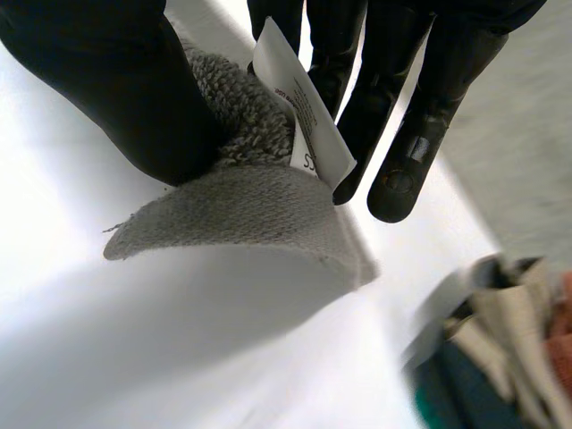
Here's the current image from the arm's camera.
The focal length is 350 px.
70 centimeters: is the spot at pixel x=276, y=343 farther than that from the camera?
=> Nope.
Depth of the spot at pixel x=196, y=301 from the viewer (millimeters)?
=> 264 millimeters.
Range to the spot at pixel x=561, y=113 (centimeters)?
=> 55.2 centimeters.
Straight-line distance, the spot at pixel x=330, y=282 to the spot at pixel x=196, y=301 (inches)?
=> 5.7 inches.
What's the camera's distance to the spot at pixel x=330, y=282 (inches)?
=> 14.0 inches.
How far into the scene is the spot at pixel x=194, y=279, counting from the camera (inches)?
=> 10.7 inches.
